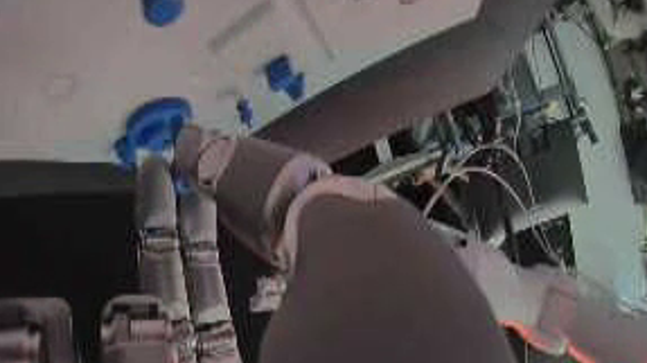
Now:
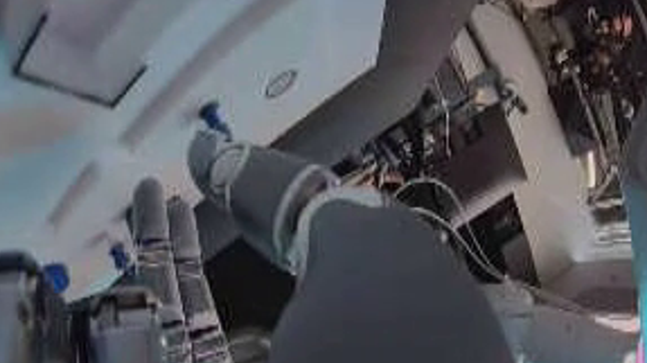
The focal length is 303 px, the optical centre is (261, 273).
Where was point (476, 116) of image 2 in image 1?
[546, 126]
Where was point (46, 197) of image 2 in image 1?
[224, 12]
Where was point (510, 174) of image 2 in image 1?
[572, 194]
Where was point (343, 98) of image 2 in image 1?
[442, 42]
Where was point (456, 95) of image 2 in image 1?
[529, 101]
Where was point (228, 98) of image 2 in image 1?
out of view
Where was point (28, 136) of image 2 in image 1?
out of view
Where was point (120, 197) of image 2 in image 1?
[268, 48]
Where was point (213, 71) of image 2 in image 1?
out of view
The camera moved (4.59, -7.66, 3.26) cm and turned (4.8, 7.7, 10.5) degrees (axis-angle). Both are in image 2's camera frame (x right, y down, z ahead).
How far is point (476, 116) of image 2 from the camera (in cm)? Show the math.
In image 1: (546, 126)
Lens distortion: too large to triangulate
Estimated depth: about 118.7 cm
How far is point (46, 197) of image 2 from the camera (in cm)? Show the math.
In image 1: (224, 12)
Lens distortion: too large to triangulate
Estimated depth: about 13.4 cm
